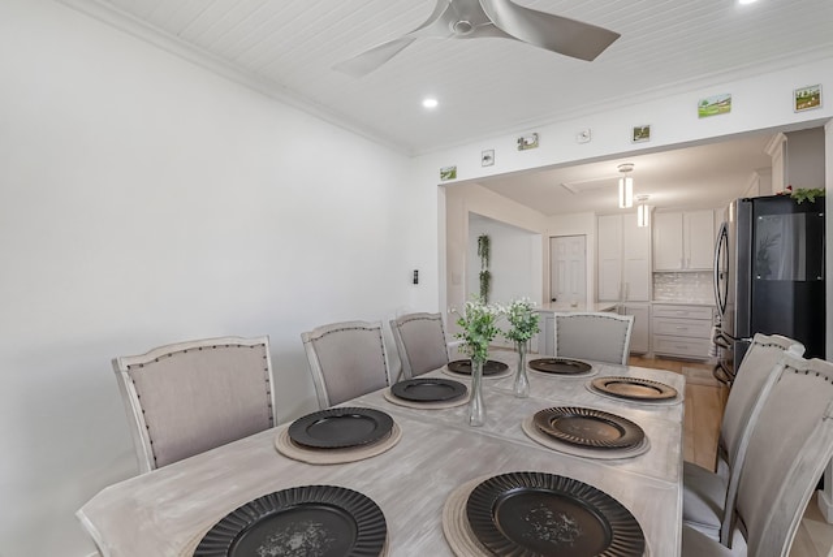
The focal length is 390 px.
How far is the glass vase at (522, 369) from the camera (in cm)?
158.5
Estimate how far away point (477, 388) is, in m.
1.291
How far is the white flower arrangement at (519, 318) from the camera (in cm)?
142.1
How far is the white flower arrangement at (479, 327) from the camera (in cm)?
123.1
